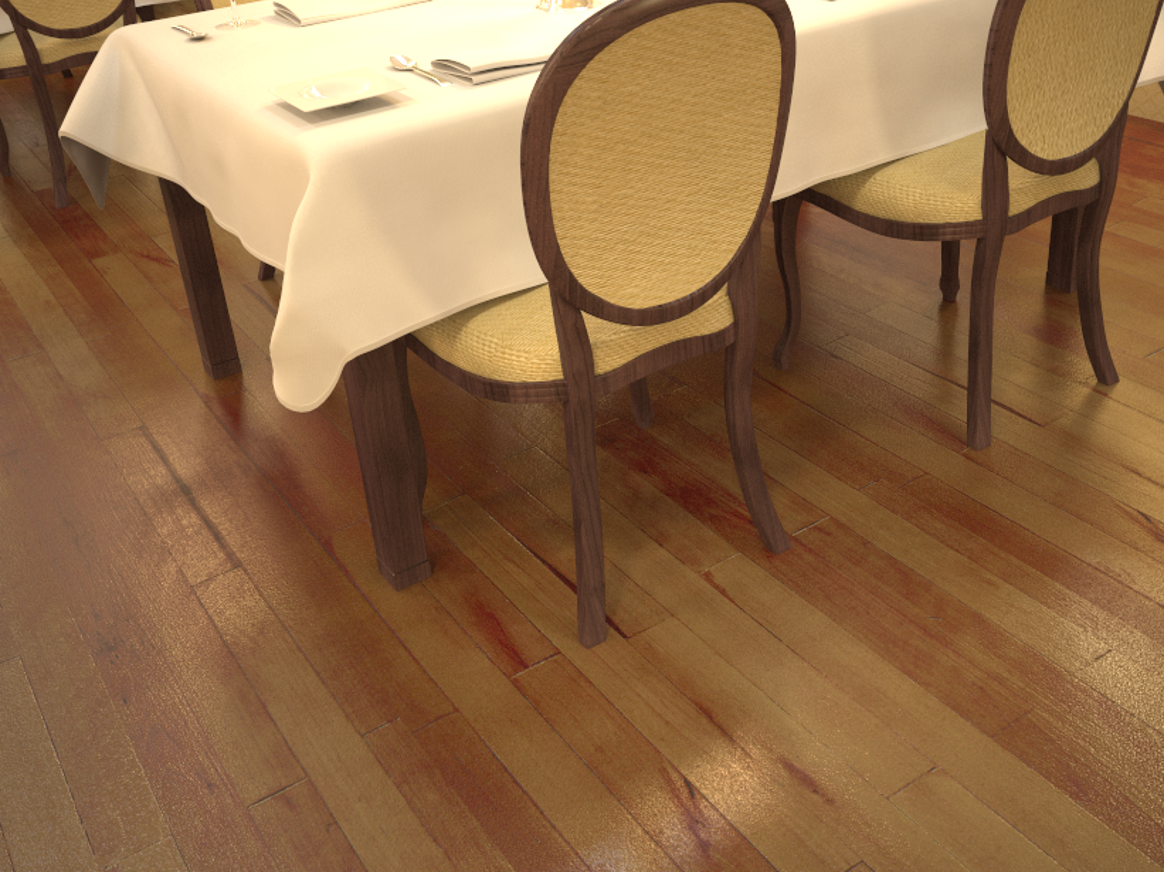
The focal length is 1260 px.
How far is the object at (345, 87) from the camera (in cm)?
183.7
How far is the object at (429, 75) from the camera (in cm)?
195.0
